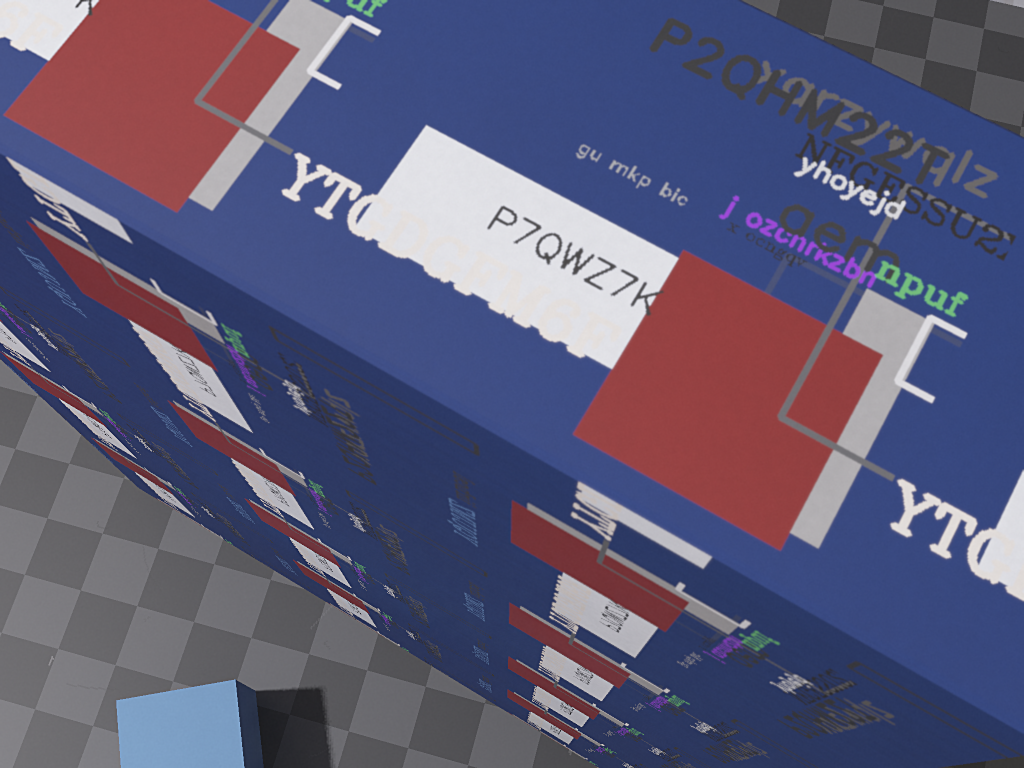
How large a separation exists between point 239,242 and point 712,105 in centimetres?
4.9

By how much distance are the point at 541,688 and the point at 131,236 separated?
0.177 meters

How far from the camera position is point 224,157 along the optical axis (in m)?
0.125

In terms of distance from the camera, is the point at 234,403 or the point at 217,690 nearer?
the point at 234,403

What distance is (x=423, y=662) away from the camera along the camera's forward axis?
38.7cm

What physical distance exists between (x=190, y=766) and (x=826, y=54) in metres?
0.286

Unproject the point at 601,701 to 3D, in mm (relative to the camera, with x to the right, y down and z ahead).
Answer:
(17, 60, 240)

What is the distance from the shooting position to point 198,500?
0.330 metres

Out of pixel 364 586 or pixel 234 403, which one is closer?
pixel 234 403

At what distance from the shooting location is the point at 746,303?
4.71 inches

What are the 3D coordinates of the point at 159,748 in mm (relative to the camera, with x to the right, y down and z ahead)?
(-97, 100, 349)

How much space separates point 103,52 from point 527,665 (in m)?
0.161

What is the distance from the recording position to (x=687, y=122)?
0.414 feet

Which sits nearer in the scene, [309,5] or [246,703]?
[309,5]

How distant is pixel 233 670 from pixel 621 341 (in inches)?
11.75

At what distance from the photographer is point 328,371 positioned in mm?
130

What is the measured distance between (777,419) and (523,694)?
207mm

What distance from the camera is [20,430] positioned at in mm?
411

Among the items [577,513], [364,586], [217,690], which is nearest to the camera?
[577,513]

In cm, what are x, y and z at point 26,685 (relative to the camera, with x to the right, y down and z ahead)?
(-14.7, 9.1, 38.5)

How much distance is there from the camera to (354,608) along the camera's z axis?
35.7 cm

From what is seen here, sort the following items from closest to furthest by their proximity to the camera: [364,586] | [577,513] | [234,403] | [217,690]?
[577,513] → [234,403] → [364,586] → [217,690]

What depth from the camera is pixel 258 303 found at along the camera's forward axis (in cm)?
12.2
